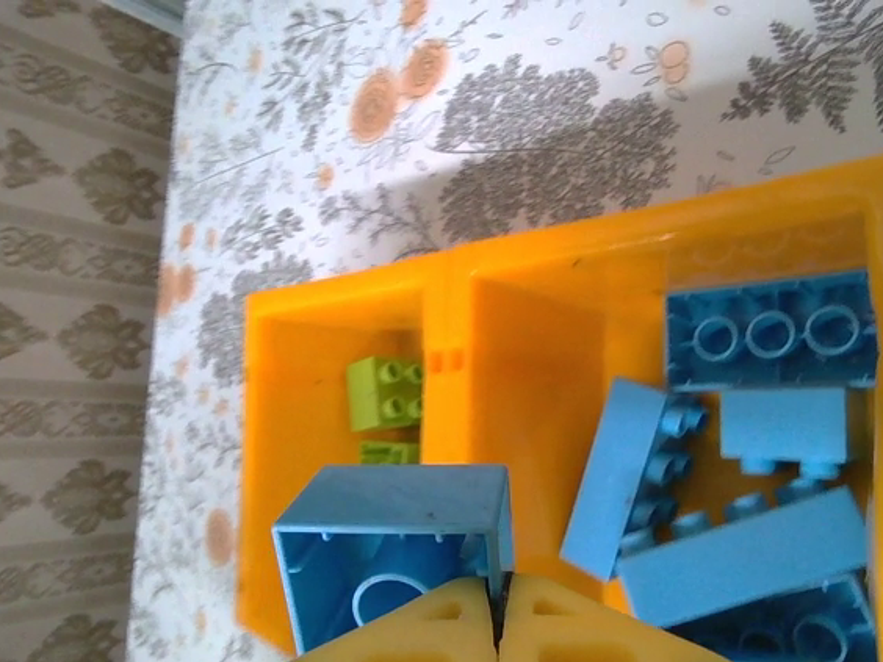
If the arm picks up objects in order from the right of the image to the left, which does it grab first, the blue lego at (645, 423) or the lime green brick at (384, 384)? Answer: The blue lego.
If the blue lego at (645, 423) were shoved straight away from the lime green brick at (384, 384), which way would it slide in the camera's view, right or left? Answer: Right.
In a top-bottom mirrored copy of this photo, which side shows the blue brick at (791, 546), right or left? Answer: Right.
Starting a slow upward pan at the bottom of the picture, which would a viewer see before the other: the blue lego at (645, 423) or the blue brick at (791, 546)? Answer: The blue brick.
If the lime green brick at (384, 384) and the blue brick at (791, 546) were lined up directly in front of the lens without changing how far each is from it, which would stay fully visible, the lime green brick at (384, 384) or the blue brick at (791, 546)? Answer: The blue brick.
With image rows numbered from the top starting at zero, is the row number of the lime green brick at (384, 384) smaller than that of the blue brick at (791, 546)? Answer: Yes.
